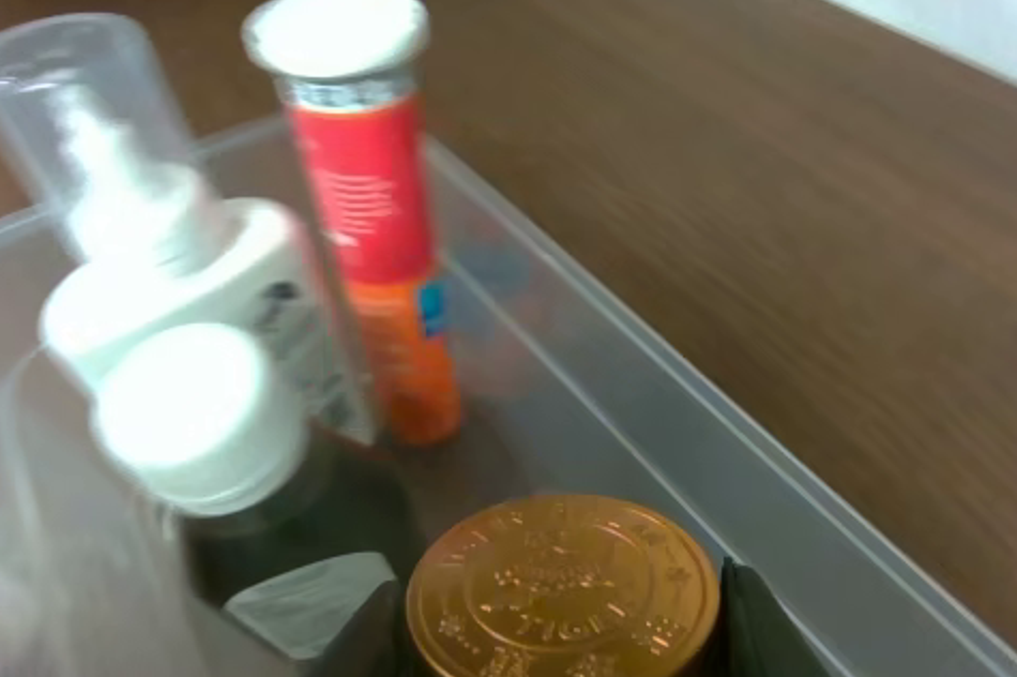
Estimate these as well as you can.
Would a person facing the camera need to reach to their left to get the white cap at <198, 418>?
no
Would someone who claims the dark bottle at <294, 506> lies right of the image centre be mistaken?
yes
